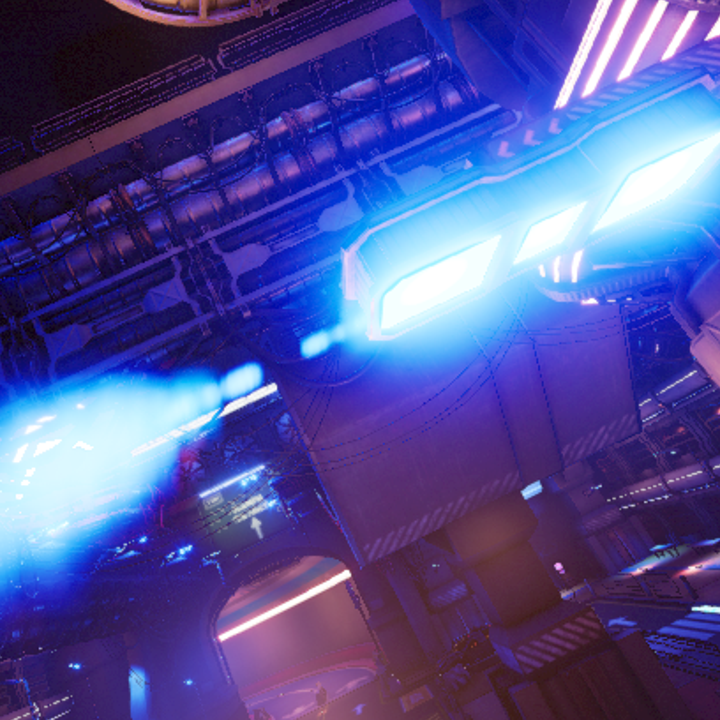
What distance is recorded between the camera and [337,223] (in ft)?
48.1

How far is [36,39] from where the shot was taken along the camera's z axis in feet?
181

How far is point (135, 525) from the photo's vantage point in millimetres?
39099

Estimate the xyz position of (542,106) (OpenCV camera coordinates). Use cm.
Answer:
(130, -185, 434)

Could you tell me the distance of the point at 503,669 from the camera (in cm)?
1948

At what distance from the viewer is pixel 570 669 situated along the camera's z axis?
55.3ft

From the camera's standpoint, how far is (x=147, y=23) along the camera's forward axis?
59.9m

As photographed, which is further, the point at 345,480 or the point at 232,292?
the point at 345,480

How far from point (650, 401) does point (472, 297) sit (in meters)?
39.0

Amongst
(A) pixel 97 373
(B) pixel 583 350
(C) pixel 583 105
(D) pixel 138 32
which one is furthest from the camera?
(D) pixel 138 32

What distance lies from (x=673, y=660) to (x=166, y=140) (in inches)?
966

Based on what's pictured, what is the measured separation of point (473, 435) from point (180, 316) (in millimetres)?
9416

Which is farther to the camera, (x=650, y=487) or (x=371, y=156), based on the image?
(x=650, y=487)

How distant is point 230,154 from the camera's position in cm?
1450

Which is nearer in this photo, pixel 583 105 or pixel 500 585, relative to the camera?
pixel 583 105

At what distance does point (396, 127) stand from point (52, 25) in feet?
192

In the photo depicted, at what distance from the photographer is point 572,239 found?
1.18m

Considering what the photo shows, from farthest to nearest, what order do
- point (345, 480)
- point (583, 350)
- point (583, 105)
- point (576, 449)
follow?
point (576, 449), point (583, 350), point (345, 480), point (583, 105)

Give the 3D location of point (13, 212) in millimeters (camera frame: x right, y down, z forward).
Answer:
(-8552, -3636, 12866)

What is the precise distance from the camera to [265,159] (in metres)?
15.1

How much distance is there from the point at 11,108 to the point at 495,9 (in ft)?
238

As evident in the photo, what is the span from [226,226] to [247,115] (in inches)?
118

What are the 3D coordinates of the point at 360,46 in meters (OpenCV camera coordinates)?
(-0.06, -8.04, 14.62)
